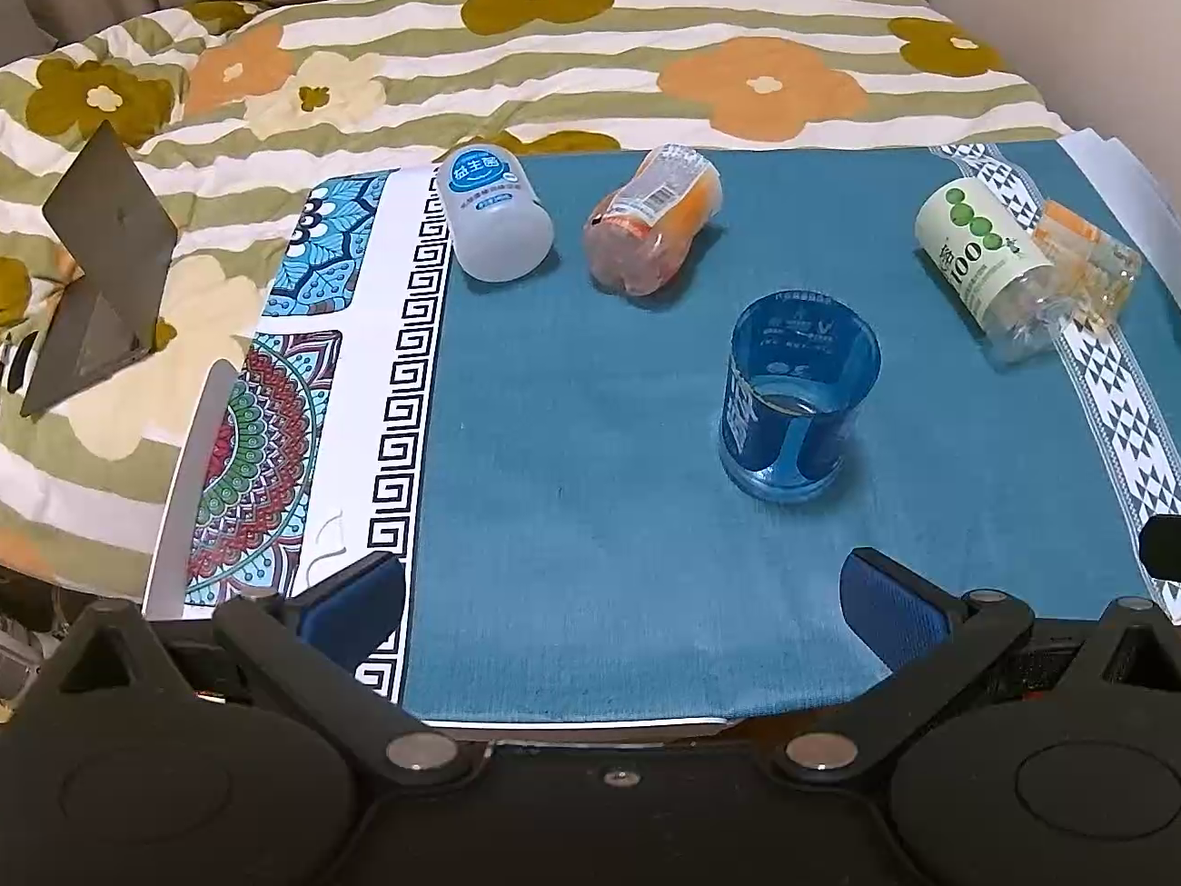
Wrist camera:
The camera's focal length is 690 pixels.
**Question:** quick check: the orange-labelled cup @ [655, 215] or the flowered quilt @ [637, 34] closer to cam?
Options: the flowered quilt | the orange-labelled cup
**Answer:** the orange-labelled cup

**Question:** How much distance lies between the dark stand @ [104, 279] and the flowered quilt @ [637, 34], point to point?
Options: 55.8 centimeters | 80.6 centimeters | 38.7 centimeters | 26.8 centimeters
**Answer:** 80.6 centimeters

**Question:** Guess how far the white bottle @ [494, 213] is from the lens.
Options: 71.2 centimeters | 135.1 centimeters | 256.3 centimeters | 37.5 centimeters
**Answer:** 37.5 centimeters

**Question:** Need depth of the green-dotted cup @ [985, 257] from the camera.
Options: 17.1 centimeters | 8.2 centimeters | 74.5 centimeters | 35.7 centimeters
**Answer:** 35.7 centimeters

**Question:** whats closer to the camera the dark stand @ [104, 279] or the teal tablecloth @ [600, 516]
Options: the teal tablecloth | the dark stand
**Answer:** the teal tablecloth

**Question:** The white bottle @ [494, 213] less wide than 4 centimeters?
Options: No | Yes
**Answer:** No

